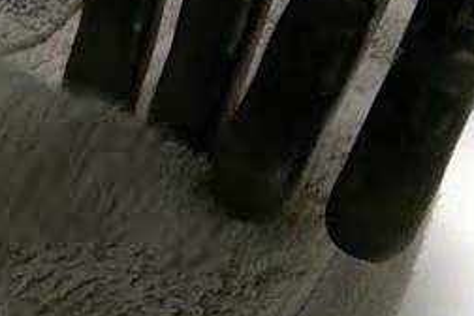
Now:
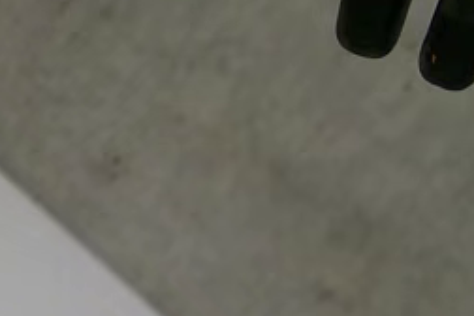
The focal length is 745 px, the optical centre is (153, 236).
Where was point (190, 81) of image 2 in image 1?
out of view
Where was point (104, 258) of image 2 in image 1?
out of view
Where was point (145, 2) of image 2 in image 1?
out of view
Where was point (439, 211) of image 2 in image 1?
out of view
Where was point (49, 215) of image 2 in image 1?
out of view
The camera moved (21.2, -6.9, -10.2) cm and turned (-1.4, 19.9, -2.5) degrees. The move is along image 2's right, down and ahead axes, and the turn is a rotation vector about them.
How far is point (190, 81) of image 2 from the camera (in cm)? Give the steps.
Same point in image 1: out of view, so can't triangulate
Depth ≈ 57.8 cm
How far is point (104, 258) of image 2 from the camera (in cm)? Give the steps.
Same point in image 1: out of view, so can't triangulate
Depth ≈ 63.6 cm
